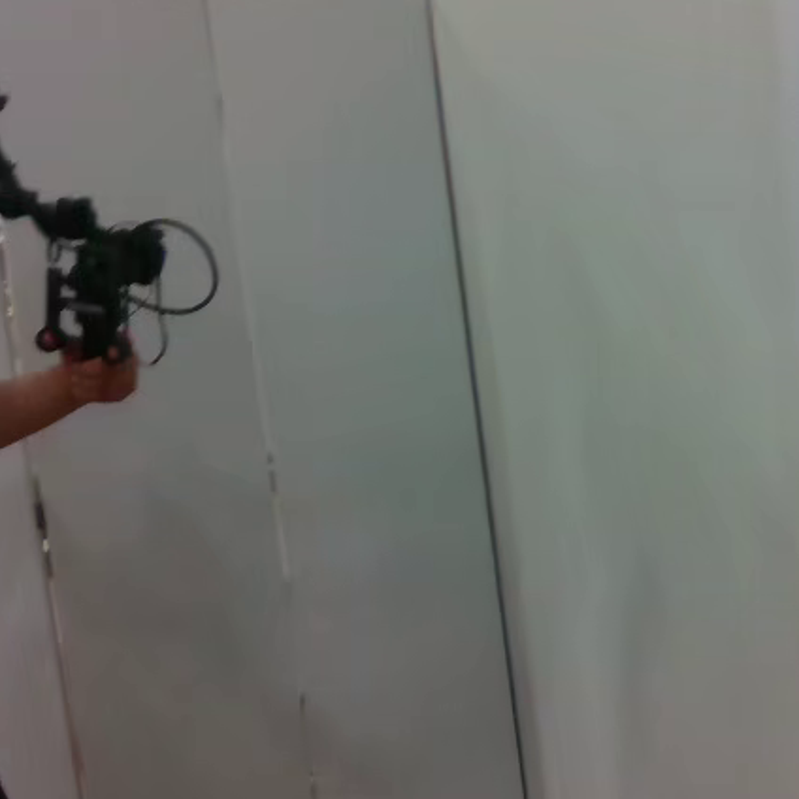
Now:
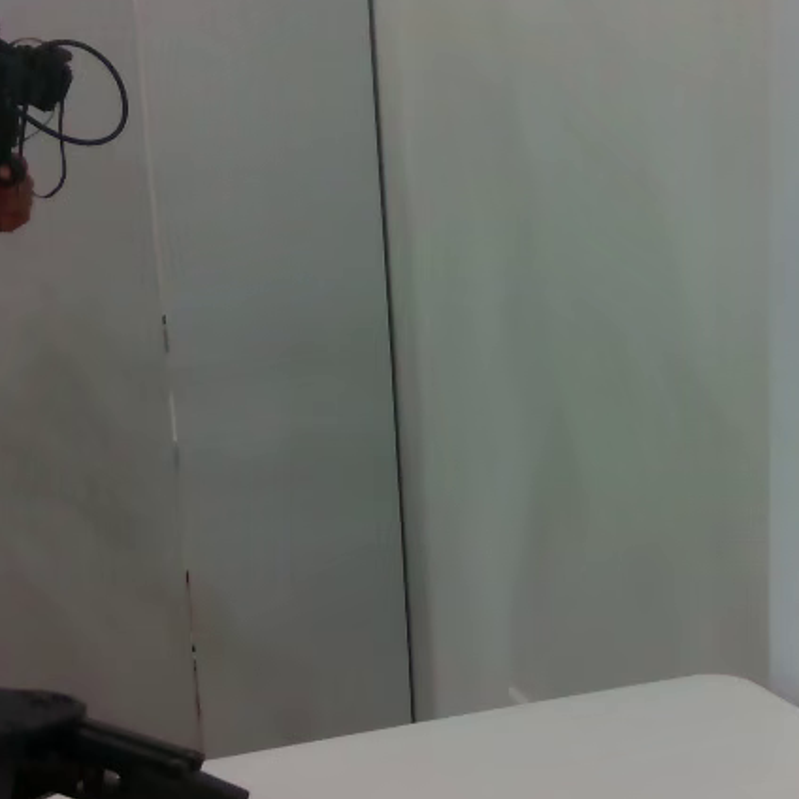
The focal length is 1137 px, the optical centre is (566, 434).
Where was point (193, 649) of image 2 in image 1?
[312, 777]
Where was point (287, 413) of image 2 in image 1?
[388, 543]
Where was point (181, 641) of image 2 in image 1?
[301, 770]
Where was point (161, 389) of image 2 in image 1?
[270, 527]
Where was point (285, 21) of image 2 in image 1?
[365, 179]
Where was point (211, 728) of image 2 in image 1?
out of view
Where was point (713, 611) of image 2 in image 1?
[795, 749]
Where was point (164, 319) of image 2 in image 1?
[270, 462]
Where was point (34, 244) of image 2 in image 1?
[149, 401]
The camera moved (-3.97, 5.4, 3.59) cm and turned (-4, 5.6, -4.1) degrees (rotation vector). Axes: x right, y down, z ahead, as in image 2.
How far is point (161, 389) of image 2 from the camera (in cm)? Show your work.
In image 1: (270, 527)
Lens distortion: small
With the camera's turn undone = (270, 527) rotated by (4, -5.6, 4.1) degrees = (146, 423)
Parallax in y = 423 - 389 = 34 px
Pixels from centre = 423 - 434 = -11 px
Depth = (focal length · move down - pixels from centre · move ahead) / parallax = (1137 · 5.4 - (-11) · 3.59) / 34 = (6139.8 - (-39.49)) / 34 = 6179.29 / 34 = 181.7 cm
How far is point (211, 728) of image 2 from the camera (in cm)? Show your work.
In image 1: out of view, so can't triangulate
Estimated depth ≈ 202.2 cm
